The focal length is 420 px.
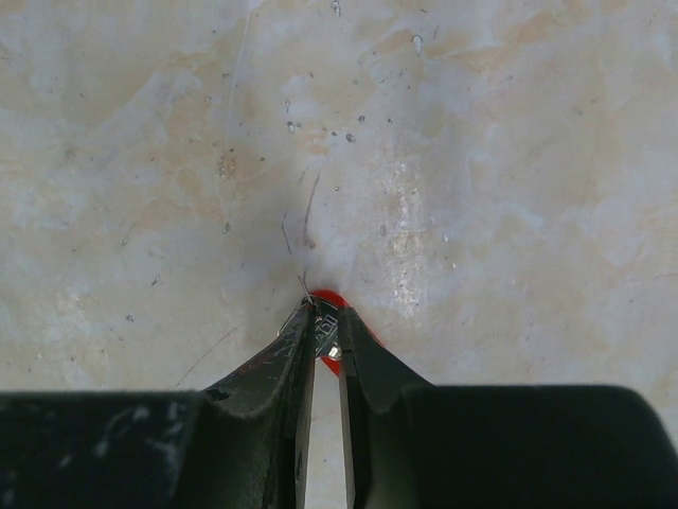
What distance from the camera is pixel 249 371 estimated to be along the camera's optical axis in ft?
0.286

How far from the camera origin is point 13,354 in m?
0.152

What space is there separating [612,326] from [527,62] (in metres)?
0.113

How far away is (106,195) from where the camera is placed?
14.3 cm

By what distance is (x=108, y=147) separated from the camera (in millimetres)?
140

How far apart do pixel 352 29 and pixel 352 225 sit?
0.067m

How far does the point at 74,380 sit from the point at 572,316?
7.85 inches

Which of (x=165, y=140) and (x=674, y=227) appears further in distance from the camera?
(x=674, y=227)

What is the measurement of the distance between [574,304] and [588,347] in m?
0.021

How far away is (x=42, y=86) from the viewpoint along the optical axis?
13.4 cm

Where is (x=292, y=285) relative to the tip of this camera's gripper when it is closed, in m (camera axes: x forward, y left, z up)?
(0.008, 0.014, 0.010)

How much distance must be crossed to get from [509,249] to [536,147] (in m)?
0.039

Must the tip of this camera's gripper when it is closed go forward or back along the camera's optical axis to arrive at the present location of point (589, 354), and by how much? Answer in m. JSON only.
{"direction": "forward", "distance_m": 0.027}

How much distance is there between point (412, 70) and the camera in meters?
0.144

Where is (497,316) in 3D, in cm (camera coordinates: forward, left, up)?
(16.7, -6.4, -2.4)

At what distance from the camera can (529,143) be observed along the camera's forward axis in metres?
0.154

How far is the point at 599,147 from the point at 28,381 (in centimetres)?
23.4

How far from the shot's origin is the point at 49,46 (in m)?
0.132

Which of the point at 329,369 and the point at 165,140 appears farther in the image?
the point at 329,369

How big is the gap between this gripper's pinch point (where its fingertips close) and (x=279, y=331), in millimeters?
23

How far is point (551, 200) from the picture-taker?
0.159 metres

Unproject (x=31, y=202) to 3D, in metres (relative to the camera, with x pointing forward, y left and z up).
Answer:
(0.141, 0.106, 0.019)

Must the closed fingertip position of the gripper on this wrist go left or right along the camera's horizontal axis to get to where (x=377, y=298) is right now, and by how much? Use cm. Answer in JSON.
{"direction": "right", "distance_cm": 1.9}

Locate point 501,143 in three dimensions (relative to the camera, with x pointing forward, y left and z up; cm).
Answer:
(15.3, -6.0, 4.2)

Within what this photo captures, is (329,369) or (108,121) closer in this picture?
(108,121)
